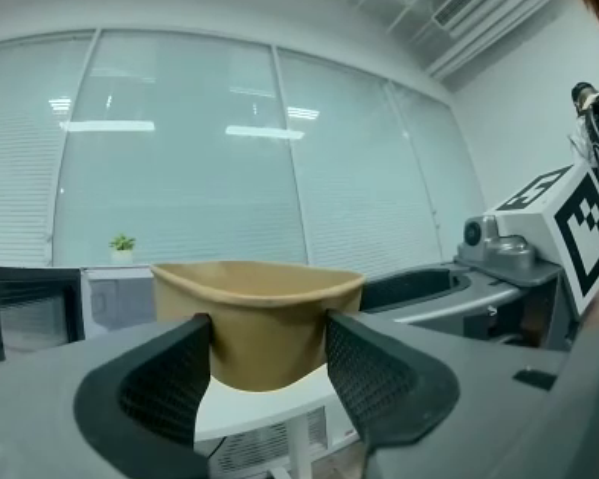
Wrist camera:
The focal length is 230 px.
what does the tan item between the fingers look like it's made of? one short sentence It looks like it's made of paper or cardboard.
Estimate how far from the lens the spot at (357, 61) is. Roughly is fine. 145 cm.
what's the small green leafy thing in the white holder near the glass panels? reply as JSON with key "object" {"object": "potted plant"}
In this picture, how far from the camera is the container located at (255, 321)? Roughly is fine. 9 cm.
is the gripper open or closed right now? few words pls partly open, holding something
